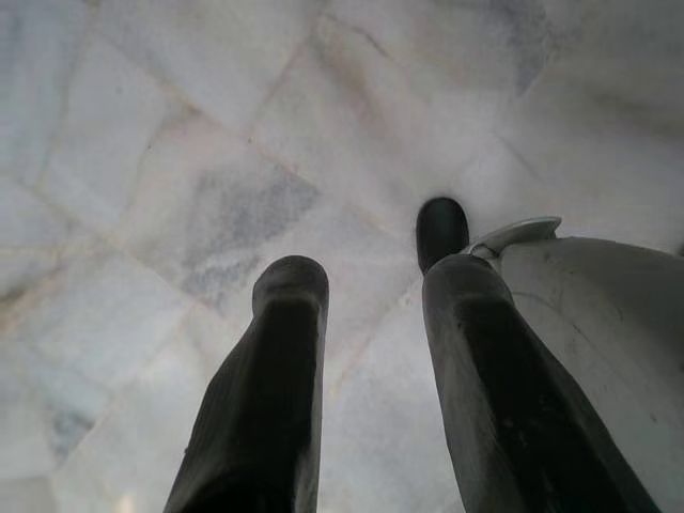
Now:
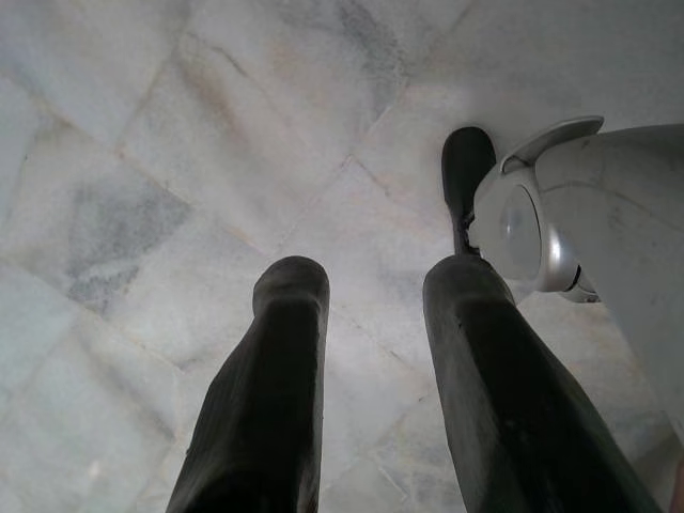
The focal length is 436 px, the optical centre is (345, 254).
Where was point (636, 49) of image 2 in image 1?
out of view
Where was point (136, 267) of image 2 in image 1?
[256, 257]
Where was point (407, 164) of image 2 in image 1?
[553, 140]
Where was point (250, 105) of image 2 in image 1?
[388, 84]
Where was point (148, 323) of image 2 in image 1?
hidden
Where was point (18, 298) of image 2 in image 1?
[129, 293]
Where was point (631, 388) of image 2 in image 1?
out of view
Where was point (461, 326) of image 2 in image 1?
on the gripper
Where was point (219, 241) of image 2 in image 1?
[348, 226]
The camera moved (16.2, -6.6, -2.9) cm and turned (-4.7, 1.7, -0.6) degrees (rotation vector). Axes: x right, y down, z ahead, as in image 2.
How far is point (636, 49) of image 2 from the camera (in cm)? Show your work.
In image 1: out of view, so can't triangulate
Depth by eye: about 49.8 cm
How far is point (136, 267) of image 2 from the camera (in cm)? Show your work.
In image 1: (256, 257)
Lens distortion: small
With the camera's turn undone = (256, 257) rotated by (4.7, -1.7, 0.6) degrees = (242, 220)
Parallax in x = 242 - 136 = 106 px
Pixels from centre = 242 - 345 = -103 px
Depth = (focal length * move right - pixels from centre * move ahead) / parallax = (436 * 16.2 - (-103) * (-2.9)) / 106 = (7063.2 - 298.7) / 106 = 6764.5 / 106 = 63.8 cm
